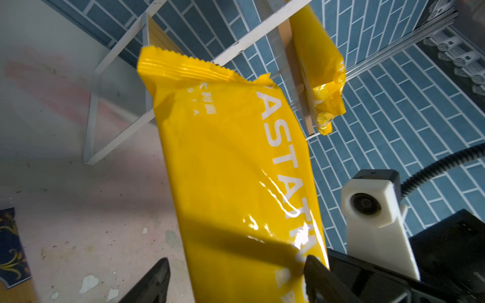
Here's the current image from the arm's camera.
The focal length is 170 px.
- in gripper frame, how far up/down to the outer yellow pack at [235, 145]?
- 5.4 cm up
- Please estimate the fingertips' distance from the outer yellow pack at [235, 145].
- about 6.1 cm
